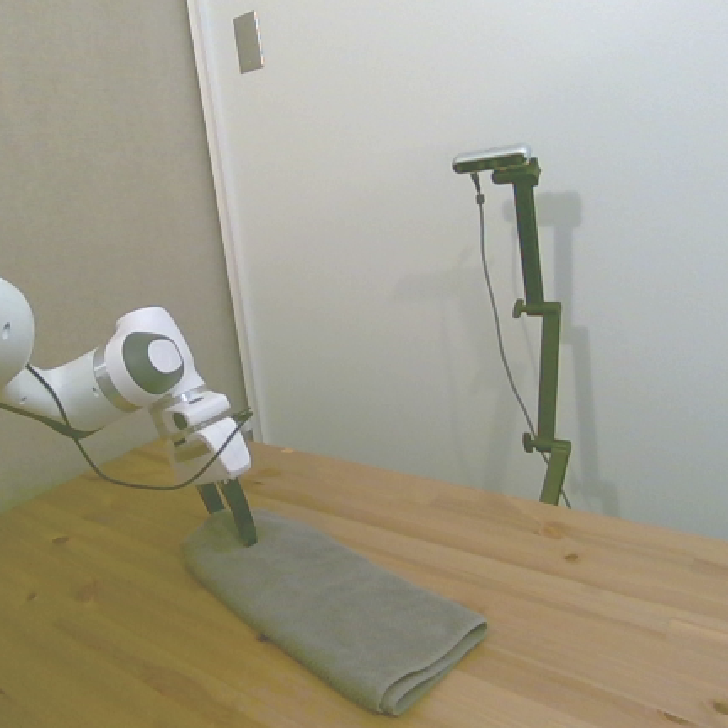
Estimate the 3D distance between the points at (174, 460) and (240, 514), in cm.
15.6
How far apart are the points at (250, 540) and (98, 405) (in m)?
0.268
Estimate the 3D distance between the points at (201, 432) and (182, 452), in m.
0.121
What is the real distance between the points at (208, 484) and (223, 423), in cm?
14.6
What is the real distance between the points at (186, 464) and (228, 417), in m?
0.131
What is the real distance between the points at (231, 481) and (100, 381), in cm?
21.5
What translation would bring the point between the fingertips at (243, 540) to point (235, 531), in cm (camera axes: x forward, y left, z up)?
3.3, 1.4, 0.3
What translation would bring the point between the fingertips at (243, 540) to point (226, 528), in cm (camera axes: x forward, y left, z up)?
2.9, 2.6, 0.9
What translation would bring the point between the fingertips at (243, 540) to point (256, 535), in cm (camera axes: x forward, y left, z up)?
-3.4, -2.0, 1.6
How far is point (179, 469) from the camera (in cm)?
97.6
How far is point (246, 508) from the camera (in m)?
0.884
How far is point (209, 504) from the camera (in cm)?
94.9
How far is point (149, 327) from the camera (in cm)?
87.2
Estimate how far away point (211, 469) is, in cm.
87.5
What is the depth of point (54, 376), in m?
0.837
